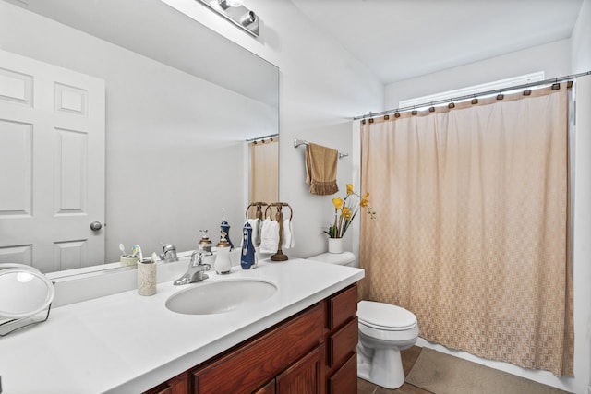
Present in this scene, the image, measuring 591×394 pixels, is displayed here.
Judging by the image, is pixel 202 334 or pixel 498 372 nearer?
pixel 202 334

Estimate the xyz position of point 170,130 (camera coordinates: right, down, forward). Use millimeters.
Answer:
(-539, -287, 1236)

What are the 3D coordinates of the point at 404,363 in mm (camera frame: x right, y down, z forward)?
(797, 1211, 2090)

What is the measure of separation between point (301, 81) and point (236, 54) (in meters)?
0.57

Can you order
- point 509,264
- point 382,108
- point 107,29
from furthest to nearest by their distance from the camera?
1. point 382,108
2. point 509,264
3. point 107,29

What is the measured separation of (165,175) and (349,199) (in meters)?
1.71

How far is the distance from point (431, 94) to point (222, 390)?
3.05 meters

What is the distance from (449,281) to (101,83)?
2.42m

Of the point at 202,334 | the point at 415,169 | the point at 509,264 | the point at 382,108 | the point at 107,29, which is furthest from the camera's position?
the point at 382,108

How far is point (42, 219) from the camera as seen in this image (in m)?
0.91

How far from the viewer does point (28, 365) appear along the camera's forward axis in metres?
0.61

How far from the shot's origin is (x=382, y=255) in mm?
2447

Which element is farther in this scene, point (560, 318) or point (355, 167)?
point (355, 167)

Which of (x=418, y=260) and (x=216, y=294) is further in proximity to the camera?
(x=418, y=260)

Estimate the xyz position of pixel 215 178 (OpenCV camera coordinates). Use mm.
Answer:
(-397, -92, 1427)

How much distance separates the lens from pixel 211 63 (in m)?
1.40

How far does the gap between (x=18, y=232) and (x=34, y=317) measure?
0.86 ft

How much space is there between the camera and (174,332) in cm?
77

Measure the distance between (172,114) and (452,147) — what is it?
6.44 feet

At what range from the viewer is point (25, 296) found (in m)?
0.80

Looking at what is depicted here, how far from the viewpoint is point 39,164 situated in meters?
0.90

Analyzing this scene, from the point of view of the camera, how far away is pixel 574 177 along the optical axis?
1.75 meters

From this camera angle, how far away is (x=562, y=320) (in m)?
1.78
